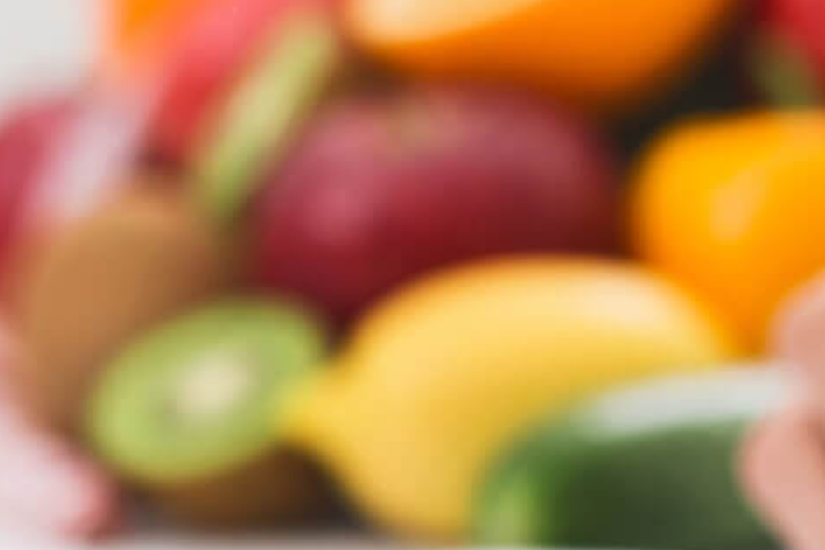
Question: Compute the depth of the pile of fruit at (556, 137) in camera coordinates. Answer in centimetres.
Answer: 98.9

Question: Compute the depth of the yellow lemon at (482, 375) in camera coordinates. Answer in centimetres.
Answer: 93.7

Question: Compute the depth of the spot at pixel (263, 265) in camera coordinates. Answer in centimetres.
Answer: 99.7

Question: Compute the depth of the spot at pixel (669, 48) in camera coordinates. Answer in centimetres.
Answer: 101.6

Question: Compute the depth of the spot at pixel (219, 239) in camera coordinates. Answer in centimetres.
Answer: 100.4

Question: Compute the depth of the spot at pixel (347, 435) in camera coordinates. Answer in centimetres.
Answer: 95.4

